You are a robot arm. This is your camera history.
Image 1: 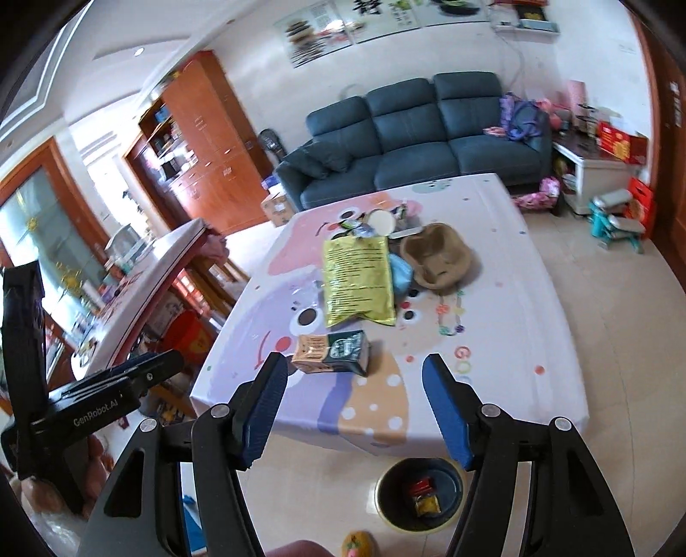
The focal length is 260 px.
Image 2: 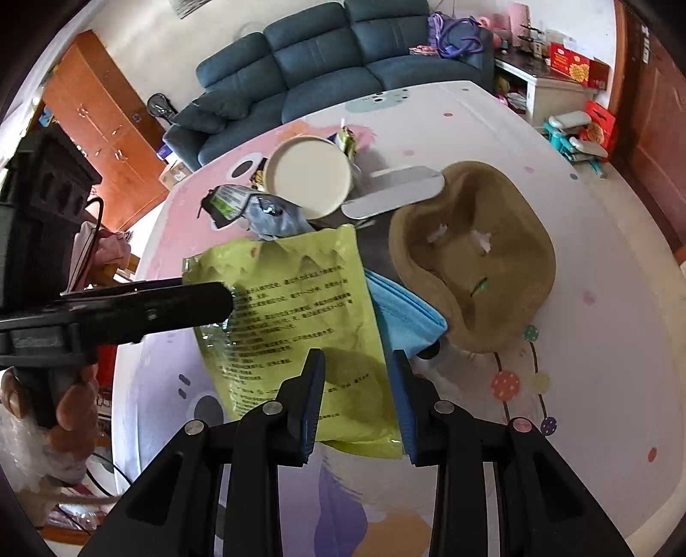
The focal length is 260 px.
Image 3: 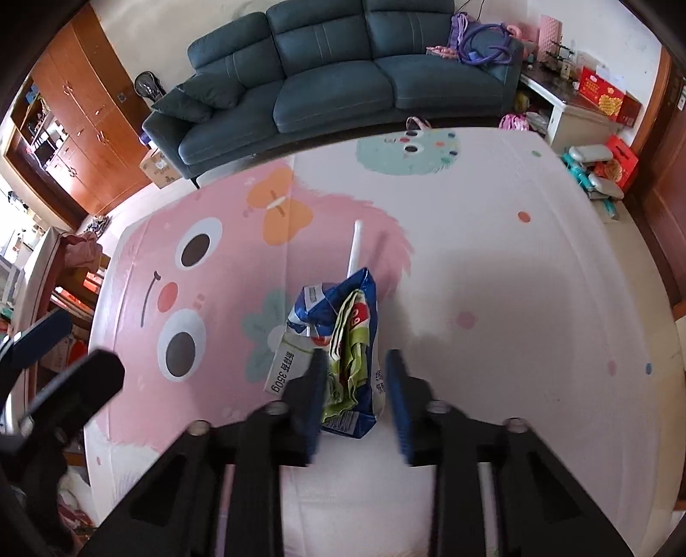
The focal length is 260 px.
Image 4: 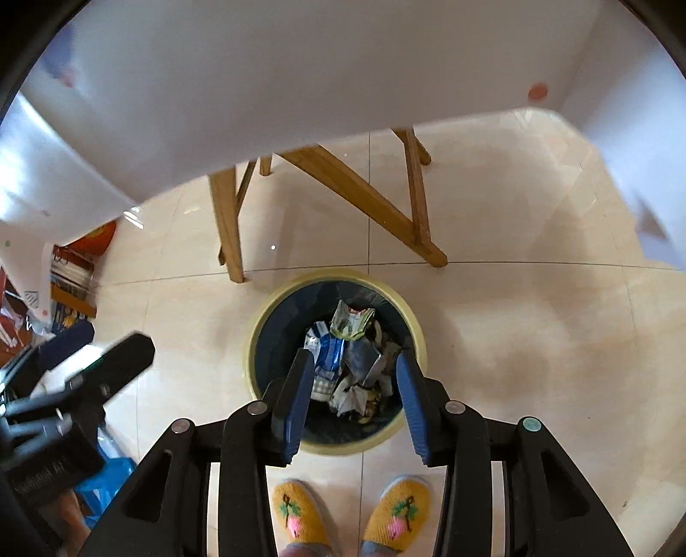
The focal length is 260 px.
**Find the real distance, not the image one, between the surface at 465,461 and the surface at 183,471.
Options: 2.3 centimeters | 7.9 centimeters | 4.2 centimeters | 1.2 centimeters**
7.9 centimeters

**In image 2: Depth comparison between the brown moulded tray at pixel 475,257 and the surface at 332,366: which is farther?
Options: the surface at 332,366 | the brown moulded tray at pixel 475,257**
the brown moulded tray at pixel 475,257

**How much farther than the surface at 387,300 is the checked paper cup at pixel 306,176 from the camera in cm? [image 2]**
2.4 centimeters

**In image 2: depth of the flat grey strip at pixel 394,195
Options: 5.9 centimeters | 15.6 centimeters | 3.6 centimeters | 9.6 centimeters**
15.6 centimeters

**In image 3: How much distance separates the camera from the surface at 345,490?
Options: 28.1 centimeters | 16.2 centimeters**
16.2 centimeters

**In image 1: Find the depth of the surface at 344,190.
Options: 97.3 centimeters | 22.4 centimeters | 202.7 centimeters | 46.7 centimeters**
202.7 centimeters

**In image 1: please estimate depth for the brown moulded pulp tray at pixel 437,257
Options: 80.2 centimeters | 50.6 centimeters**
50.6 centimeters

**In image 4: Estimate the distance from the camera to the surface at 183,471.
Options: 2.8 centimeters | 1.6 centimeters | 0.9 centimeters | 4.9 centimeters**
4.9 centimeters

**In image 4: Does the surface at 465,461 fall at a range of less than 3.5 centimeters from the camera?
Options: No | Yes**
No

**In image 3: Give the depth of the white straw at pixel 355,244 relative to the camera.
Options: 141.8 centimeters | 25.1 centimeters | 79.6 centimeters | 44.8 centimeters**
25.1 centimeters

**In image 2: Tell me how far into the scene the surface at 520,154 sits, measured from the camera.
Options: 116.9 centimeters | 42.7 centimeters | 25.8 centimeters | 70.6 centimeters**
25.8 centimeters

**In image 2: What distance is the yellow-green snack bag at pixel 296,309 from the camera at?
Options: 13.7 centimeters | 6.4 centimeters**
13.7 centimeters

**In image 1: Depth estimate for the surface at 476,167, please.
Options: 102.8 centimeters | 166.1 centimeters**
166.1 centimeters

